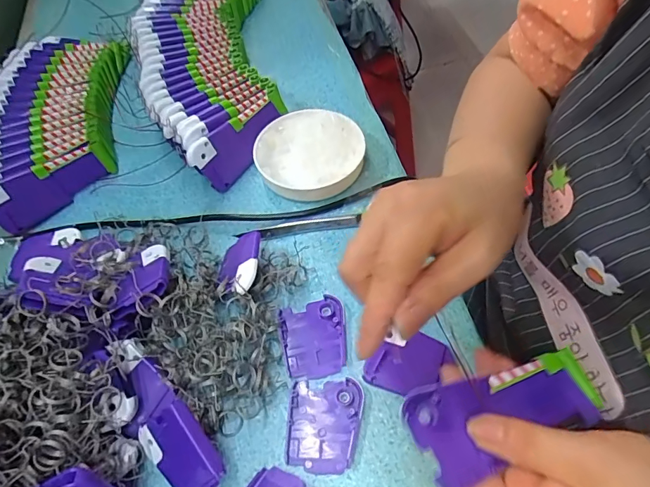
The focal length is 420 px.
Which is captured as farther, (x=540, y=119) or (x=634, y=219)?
(x=540, y=119)

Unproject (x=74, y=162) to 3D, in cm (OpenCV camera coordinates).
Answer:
(-24.7, -8.0, 41.3)

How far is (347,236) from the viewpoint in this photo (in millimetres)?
378

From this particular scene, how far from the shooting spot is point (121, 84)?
20.46 inches

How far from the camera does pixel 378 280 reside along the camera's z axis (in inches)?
8.06

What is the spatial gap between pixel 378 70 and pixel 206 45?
0.506 m

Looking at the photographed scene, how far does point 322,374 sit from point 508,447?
0.459 ft

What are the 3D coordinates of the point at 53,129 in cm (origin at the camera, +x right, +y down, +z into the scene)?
(-28.1, -11.7, 43.1)

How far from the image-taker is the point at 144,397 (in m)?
0.304

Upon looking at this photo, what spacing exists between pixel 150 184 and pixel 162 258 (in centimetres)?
12.8

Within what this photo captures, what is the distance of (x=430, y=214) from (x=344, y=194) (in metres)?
0.200

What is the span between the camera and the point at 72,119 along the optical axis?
441 millimetres

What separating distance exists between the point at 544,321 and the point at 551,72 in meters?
0.190

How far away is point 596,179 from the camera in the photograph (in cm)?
25.8

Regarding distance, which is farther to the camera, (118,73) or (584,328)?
(118,73)

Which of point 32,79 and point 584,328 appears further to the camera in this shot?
point 32,79

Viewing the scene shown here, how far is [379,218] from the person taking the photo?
0.709 ft

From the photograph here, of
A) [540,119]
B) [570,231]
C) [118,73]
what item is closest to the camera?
[570,231]

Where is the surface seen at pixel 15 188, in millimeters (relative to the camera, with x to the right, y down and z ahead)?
(-290, -51, 392)

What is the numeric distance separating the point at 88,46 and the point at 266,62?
0.223 meters

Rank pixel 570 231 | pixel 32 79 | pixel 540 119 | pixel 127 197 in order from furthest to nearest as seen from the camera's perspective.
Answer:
pixel 32 79 → pixel 127 197 → pixel 540 119 → pixel 570 231

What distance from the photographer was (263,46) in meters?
0.554

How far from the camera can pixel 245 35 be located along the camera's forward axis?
580mm
